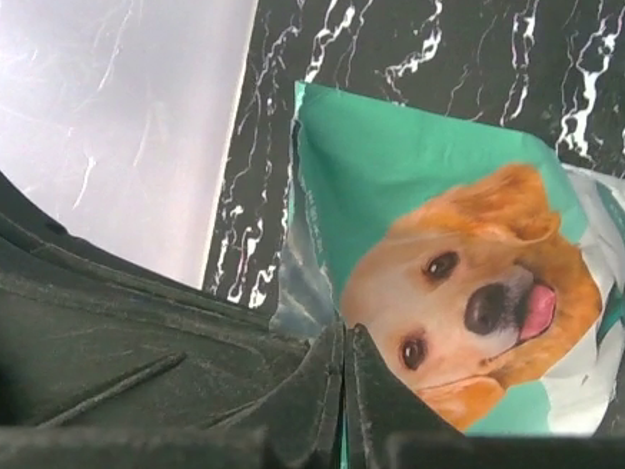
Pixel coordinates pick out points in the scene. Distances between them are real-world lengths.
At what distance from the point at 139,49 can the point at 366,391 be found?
2.034 feet

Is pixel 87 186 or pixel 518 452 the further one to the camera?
pixel 87 186

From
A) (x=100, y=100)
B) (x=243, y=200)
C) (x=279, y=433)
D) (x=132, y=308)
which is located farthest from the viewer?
(x=243, y=200)

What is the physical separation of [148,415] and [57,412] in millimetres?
21

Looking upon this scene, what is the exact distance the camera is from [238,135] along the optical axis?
0.687 m

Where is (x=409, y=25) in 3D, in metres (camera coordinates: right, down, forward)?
(0.091, -0.195, 0.528)

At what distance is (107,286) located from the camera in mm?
143

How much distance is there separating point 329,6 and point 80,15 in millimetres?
250

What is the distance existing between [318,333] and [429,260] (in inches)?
2.24

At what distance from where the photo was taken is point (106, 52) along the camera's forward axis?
61.3 cm

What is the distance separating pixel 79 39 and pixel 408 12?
330 mm

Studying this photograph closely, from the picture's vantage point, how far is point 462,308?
19.5 centimetres

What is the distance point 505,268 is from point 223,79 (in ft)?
1.824

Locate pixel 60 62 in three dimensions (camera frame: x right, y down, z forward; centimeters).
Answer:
(-25.0, -17.1, 58.3)

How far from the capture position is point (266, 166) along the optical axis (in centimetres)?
65.2

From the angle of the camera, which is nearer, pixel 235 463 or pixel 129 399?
pixel 235 463

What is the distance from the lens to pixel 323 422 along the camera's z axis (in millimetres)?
83

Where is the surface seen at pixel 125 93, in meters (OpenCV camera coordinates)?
(-0.205, -0.154, 0.639)

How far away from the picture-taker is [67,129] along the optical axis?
1.990ft

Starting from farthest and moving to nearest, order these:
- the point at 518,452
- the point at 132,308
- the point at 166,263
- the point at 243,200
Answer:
1. the point at 166,263
2. the point at 243,200
3. the point at 132,308
4. the point at 518,452

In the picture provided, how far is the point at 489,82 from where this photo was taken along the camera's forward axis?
1.551 feet

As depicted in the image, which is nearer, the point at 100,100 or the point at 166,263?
the point at 100,100

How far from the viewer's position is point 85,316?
0.133 metres
